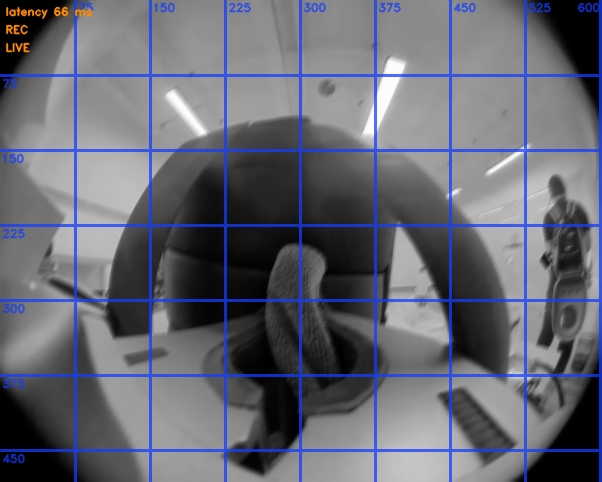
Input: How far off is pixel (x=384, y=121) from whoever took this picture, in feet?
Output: 7.0
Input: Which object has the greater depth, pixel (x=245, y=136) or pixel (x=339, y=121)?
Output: pixel (x=339, y=121)
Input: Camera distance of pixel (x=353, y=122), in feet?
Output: 7.6
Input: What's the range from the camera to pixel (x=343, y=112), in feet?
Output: 6.9
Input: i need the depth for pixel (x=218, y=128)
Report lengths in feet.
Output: 7.4
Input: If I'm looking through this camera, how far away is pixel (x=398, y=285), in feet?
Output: 14.3
